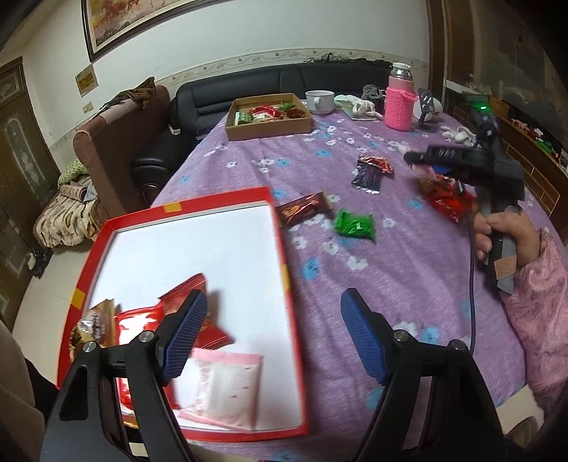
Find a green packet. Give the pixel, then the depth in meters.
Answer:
(356, 227), 0.240 meters

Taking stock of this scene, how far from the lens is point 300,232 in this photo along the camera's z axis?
0.257 m

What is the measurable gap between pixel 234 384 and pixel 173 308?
0.085m

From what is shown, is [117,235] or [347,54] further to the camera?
[347,54]

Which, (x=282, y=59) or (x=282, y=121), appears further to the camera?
(x=282, y=59)

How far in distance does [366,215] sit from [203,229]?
0.211 metres

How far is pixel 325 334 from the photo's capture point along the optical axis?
0.168 metres

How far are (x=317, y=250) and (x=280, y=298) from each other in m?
0.068

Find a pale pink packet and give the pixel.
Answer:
(227, 387)

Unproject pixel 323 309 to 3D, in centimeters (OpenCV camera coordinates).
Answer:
(4.5, 6.8, 18.5)

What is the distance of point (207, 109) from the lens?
137.5cm

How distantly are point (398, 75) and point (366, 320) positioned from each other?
1.882ft

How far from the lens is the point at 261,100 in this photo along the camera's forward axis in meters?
0.651

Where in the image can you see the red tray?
(220, 197)

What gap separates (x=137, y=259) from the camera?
0.246m

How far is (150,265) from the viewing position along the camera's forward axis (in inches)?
9.37

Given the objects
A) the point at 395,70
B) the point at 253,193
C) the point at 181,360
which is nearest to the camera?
the point at 181,360

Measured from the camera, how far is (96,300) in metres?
0.204

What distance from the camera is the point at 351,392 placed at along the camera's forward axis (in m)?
0.129

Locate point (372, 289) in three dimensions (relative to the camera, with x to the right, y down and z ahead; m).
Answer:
(0.097, 0.055, 0.193)
